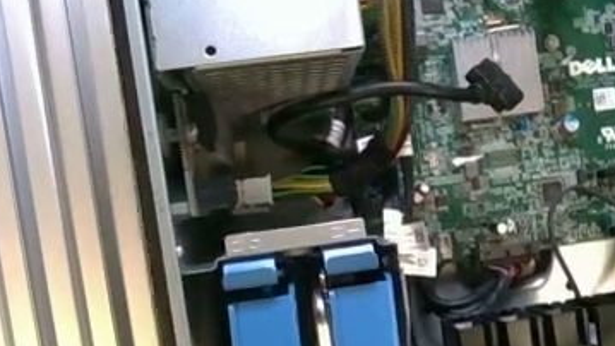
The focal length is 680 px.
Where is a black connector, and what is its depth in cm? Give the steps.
Location: (487, 77)
Edges: (475, 65), (512, 108)
Span in pixels = √((512 − 475)² + (108 − 65)²) = 57 px
Actual span ≈ 2.4 cm
Distance from the camera = focal length × actual span / span in pixels = 680 × 2.4 / 57 = 28.6 cm
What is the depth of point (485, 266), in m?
0.36
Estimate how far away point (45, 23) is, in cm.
35.7
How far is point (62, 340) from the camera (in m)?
0.36
